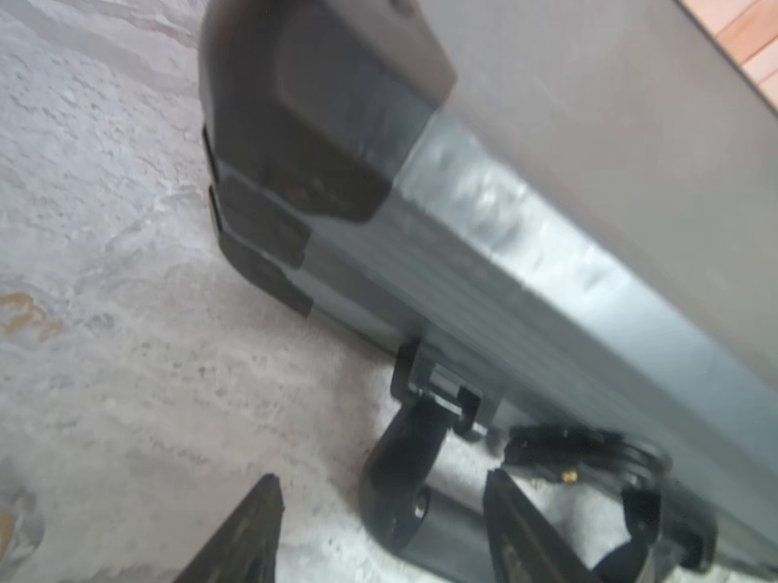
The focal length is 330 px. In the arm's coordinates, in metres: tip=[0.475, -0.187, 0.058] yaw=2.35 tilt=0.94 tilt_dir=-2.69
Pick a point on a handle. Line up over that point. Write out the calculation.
Handle: at (401, 457)
Spot straight below the gripper: (359, 480)
Error right in the picture ≈ 0.012 m
Error up in the picture ≈ 0.006 m
Picture right, in the arm's axes = (cos(yaw), sin(yaw)) = (cos(2.35), sin(2.35)) = (-0.703, 0.711)
Picture up, in the arm's axes = (-sin(yaw), cos(yaw)) = (-0.711, -0.703)
Move = error right × picture right + error up × picture up = 0.012 × (-0.703, 0.711) + 0.006 × (-0.711, -0.703) = (-0.013, 0.004) m
Goal = tip + move = (0.475, -0.187) + (-0.013, 0.004) = (0.462, -0.183) m
Length of the move = √((-0.013)² + 0.004²) = 0.014 m
Lined up already (within 0.02 m)? 0.014 < 0.02, so yes
